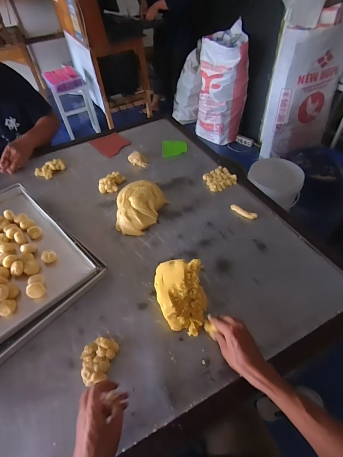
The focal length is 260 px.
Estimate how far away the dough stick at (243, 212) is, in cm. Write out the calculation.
Edges: (230, 207), (256, 218)
Real size: about 9.4 cm
Size in pixels = sqrt((256 - 230)^2 + (218 - 207)^2) = 28 px
Depth = focal length * real size / size in pixels = 260 * 9.4 / 28 = 87.3 cm
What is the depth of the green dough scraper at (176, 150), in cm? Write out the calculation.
Edges: (162, 149), (187, 149)
Real size: about 11.1 cm
Size in pixels = 187 - 162 = 25 px
Depth = focal length * real size / size in pixels = 260 * 11.1 / 25 = 115.4 cm
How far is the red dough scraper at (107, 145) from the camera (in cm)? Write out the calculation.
Edges: (89, 141), (130, 144)
Real size: about 18.4 cm
Size in pixels = sqrt((130 - 89)^2 + (144 - 141)^2) = 41 px
Depth = focal length * real size / size in pixels = 260 * 18.4 / 41 = 116.7 cm
